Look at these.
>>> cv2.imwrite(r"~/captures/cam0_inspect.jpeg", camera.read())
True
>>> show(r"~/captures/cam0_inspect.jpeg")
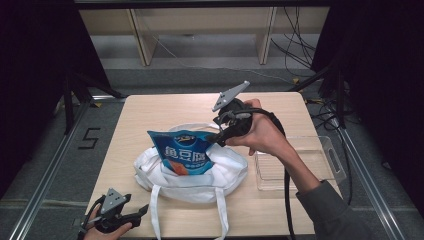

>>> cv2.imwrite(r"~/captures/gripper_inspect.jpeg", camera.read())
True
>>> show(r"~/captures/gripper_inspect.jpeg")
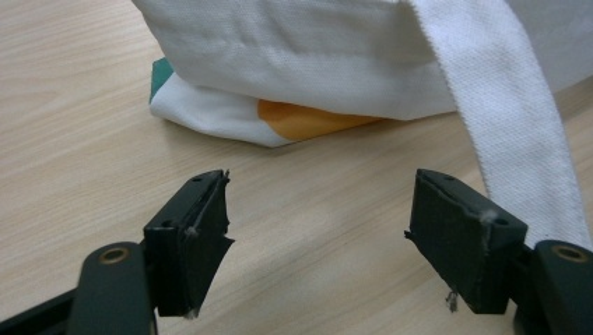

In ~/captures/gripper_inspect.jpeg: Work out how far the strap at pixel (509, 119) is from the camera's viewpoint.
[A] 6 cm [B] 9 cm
[B] 9 cm
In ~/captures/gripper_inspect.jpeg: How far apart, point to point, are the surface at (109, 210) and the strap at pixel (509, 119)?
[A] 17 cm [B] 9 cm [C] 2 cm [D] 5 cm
[A] 17 cm
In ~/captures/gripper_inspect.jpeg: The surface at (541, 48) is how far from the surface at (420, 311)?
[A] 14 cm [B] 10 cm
[A] 14 cm
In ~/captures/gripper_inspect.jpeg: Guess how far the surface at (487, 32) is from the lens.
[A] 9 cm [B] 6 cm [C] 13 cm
[A] 9 cm
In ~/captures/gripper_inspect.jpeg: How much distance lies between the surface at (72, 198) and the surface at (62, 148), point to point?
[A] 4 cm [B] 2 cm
[A] 4 cm
